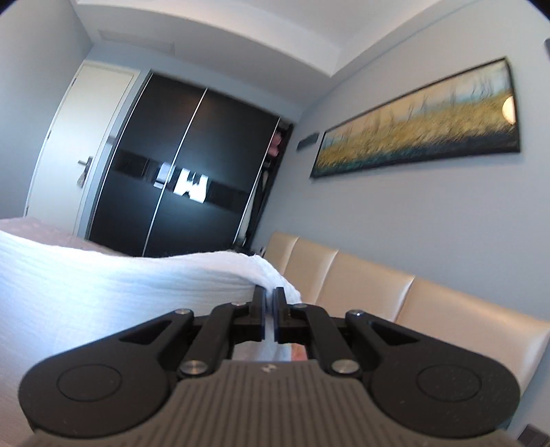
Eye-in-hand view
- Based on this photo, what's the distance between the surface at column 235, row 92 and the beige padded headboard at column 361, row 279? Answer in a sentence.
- The surface at column 235, row 92 and the beige padded headboard at column 361, row 279 sit about 2.52m from each other.
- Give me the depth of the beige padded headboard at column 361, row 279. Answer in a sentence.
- The camera depth at the beige padded headboard at column 361, row 279 is 0.88m.
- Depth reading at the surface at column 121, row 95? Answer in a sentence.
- The distance between the camera and the surface at column 121, row 95 comes out to 2.21m.
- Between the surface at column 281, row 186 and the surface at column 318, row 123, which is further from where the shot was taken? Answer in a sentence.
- Given the surface at column 318, row 123 and the surface at column 281, row 186, the farther one from the lens is the surface at column 281, row 186.
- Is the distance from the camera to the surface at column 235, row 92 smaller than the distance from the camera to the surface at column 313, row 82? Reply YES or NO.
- NO
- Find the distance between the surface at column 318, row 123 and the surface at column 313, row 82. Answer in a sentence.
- The straight-line distance between the surface at column 318, row 123 and the surface at column 313, row 82 is 0.45m.
